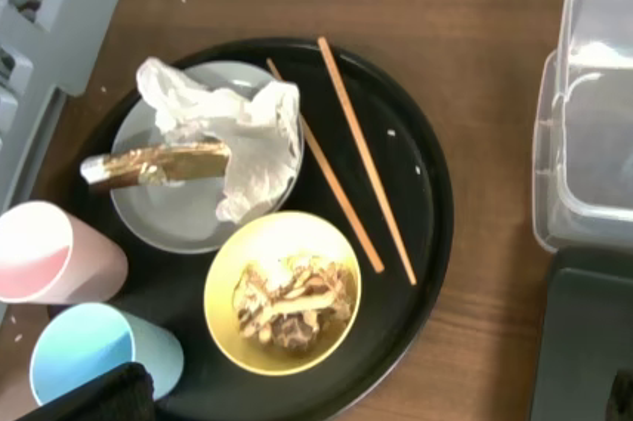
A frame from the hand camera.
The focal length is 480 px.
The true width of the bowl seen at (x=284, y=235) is 4.6 inches.
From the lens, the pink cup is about 14.1 inches away.
